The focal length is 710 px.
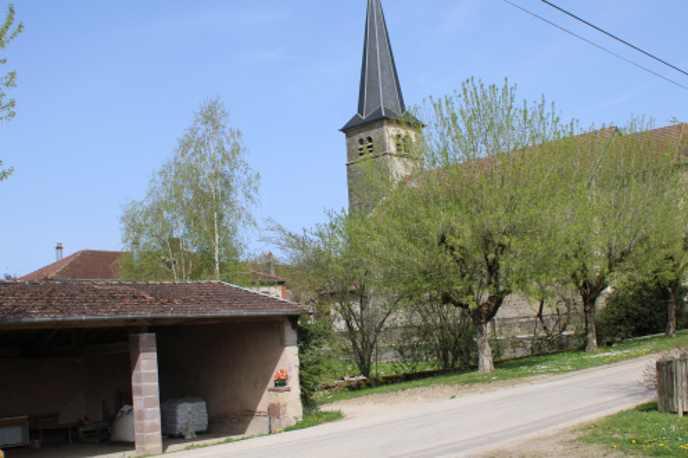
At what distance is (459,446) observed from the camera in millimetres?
11010

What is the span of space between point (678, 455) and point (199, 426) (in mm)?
10899

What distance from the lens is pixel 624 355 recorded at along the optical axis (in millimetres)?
23079

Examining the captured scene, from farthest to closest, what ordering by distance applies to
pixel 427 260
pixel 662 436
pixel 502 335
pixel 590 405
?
1. pixel 502 335
2. pixel 427 260
3. pixel 590 405
4. pixel 662 436

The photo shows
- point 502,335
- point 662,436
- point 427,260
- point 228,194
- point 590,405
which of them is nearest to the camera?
point 662,436

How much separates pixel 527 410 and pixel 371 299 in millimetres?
12281

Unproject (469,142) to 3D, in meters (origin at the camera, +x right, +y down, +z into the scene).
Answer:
(3.87, -2.66, 21.79)

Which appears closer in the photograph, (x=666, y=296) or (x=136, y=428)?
(x=136, y=428)

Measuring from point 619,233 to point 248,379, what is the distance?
16333 millimetres

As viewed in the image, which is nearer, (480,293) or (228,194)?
(480,293)

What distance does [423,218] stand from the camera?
21.1 m

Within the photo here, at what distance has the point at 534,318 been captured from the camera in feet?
120

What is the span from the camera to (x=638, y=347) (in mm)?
25596

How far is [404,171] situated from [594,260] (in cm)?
847

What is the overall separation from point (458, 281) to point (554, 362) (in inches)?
214

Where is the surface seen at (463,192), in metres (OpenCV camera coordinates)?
(3.65, -1.11, 21.43)

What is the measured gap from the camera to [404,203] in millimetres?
21870

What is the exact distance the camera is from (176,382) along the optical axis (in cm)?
1890

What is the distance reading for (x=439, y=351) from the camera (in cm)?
2701

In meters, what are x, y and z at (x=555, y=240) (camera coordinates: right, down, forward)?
(6.44, 0.36, 21.34)

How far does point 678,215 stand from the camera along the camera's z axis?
27876 millimetres

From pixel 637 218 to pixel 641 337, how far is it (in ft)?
24.3

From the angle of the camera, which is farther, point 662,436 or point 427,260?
point 427,260
